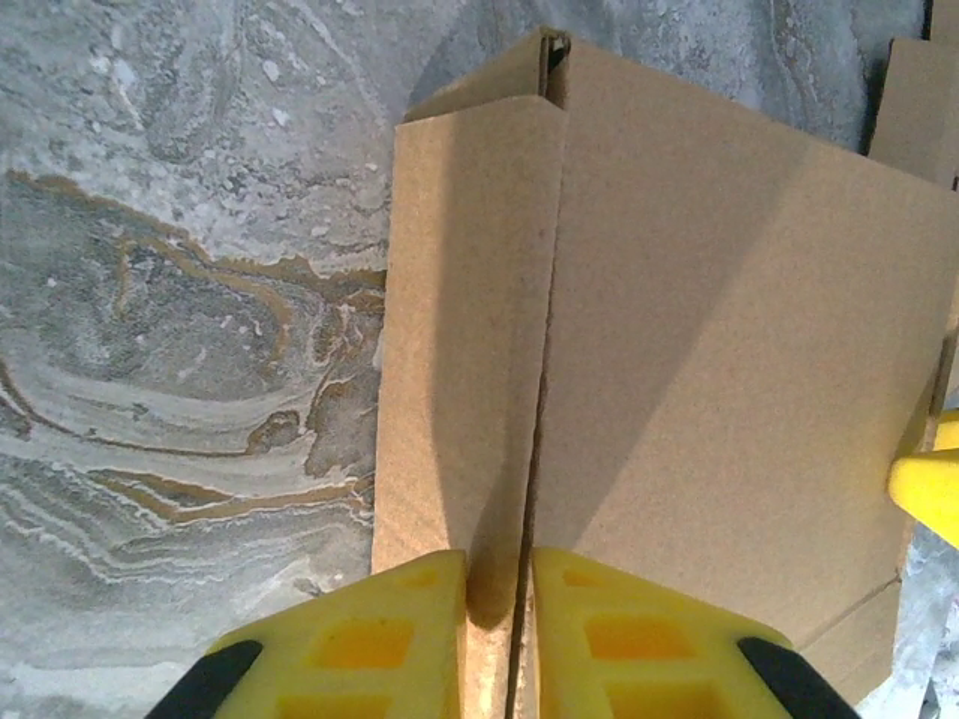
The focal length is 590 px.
TCP approach distance the box at (667, 307) = 0.030 meters.
the box at (667, 307) vertical misalignment, end effector frame = Up: 0.035 meters.
required lateral move for the box at (667, 307) = Right.
